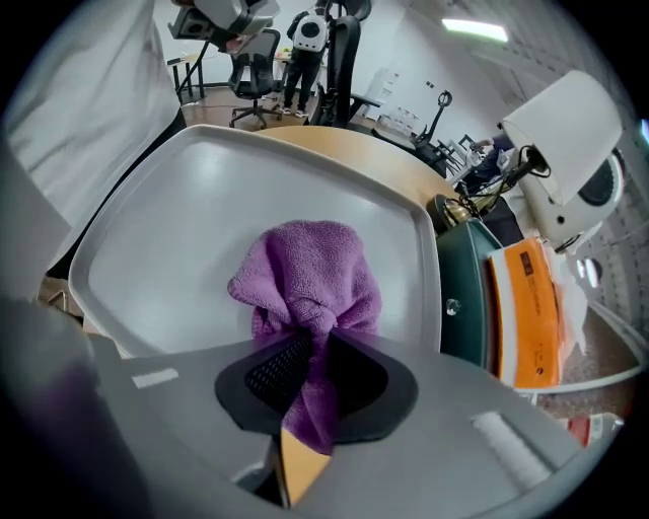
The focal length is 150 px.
* **front-most of point (393,306), the purple cloth at (309,273):** purple cloth at (309,273)
* **front-most of point (298,250), point (440,167):** point (298,250)
* **front-most of point (244,365), point (322,254):** point (244,365)
* **front-most of point (340,338), point (280,115):** point (340,338)
